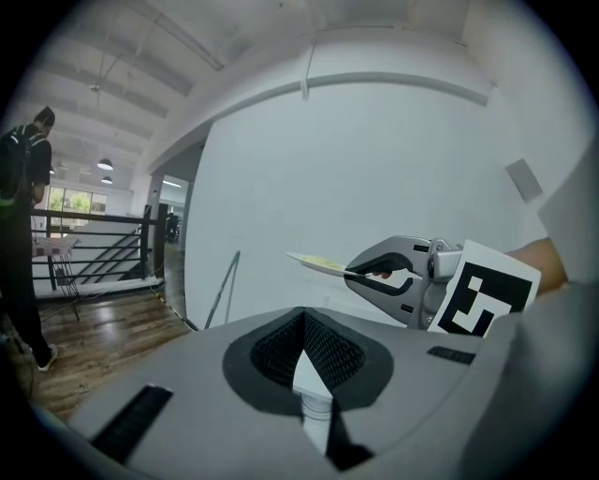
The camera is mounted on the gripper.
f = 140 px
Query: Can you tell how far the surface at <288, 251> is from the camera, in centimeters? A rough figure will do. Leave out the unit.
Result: 70
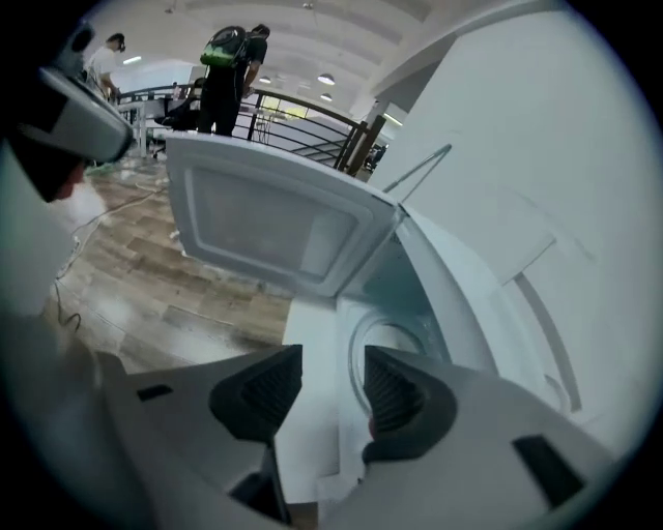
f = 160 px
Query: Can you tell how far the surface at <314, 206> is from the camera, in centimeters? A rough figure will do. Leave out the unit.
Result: 20
